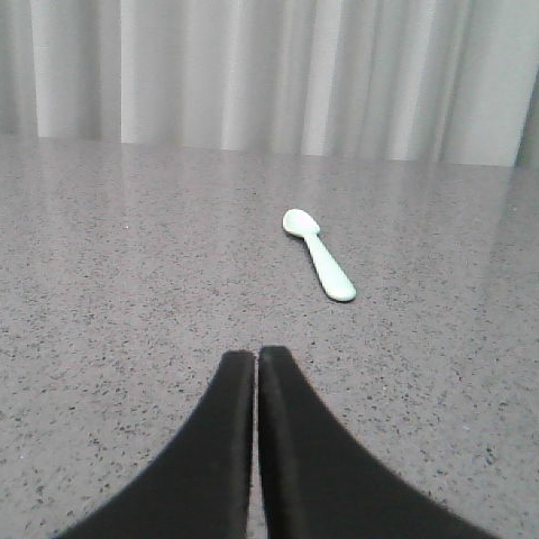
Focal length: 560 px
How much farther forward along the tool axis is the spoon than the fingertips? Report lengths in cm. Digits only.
37.3
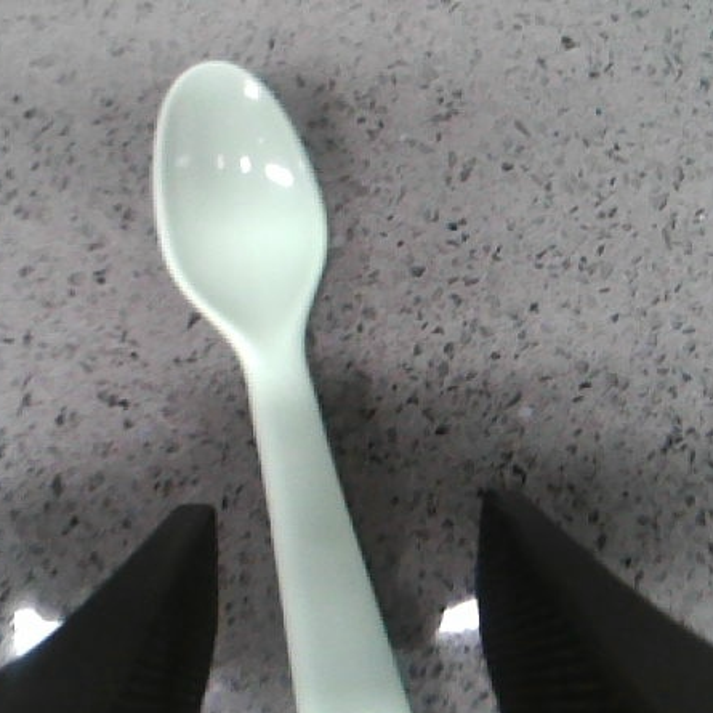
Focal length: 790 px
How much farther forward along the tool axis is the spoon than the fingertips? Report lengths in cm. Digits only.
5.4
